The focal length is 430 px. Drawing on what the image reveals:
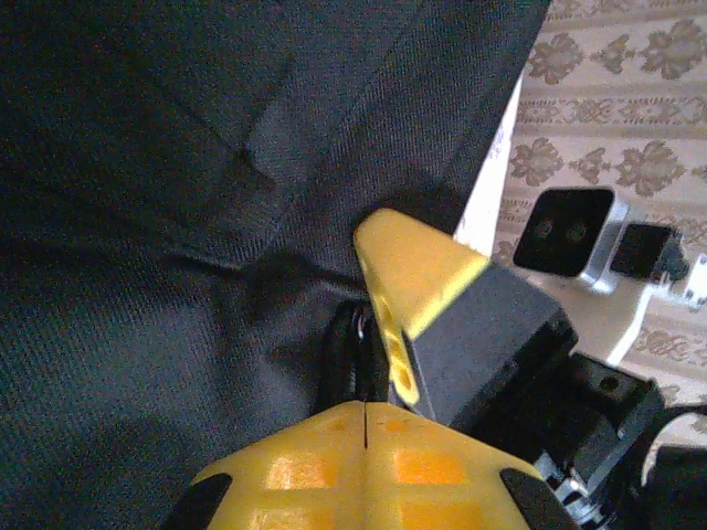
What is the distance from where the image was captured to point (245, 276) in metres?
0.12

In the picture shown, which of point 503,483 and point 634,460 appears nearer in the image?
point 503,483

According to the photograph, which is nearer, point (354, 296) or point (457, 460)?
point (457, 460)

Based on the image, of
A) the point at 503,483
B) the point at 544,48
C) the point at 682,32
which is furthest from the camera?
the point at 544,48

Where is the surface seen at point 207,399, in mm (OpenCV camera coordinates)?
(-41, 37, 118)

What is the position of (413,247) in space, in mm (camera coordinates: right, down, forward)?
(17, -5, 130)

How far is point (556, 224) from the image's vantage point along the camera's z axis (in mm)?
186

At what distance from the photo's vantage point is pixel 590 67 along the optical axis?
22.27 inches

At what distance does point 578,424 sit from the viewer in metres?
0.13

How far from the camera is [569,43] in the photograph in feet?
1.90

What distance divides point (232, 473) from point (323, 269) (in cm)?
7.8

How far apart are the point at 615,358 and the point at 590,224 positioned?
53mm

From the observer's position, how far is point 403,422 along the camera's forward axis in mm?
80

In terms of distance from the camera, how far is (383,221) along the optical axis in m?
0.14

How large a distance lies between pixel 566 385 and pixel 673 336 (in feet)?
1.61

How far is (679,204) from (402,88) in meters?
0.54

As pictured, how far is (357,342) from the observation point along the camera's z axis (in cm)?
14.7
